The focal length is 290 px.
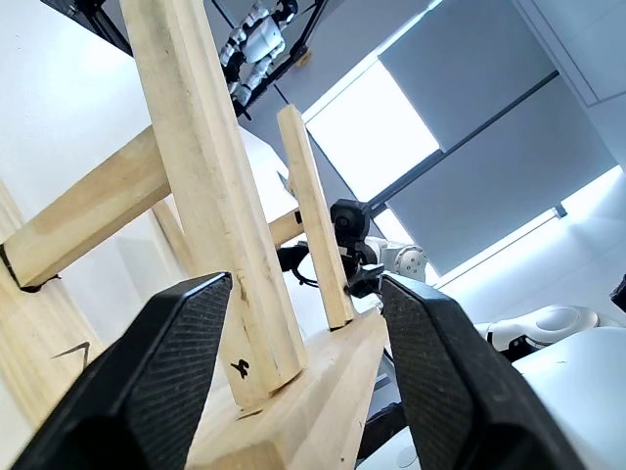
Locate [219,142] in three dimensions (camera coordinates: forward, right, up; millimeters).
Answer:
(123, -39, 47)

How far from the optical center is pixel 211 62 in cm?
13.8

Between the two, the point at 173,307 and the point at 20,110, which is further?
the point at 20,110

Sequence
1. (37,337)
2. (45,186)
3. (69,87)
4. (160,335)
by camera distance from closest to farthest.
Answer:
1. (160,335)
2. (37,337)
3. (45,186)
4. (69,87)

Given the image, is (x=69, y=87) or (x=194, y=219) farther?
(x=69, y=87)

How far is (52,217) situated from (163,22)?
0.114 meters

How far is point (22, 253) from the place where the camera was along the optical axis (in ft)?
0.556

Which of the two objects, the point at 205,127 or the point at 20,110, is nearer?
the point at 205,127

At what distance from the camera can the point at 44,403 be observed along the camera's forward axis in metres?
0.149

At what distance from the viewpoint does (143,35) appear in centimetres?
13.3

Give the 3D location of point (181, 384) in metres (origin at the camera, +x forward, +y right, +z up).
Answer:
(0.067, -0.029, -0.029)

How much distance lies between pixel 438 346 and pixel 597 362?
0.744 feet

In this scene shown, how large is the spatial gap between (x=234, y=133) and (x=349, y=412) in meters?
0.129

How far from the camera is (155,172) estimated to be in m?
0.143

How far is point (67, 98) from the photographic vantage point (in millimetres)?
325

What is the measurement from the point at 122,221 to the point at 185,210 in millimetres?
52

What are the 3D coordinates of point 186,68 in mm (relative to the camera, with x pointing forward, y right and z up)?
(129, -55, 82)

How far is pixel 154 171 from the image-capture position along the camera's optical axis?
143mm

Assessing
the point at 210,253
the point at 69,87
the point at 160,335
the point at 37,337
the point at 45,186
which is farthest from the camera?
the point at 69,87

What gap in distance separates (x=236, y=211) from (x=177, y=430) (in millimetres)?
77

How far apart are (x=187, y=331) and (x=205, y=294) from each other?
0.042ft

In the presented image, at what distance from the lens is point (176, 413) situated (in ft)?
0.214

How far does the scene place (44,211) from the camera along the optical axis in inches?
6.28
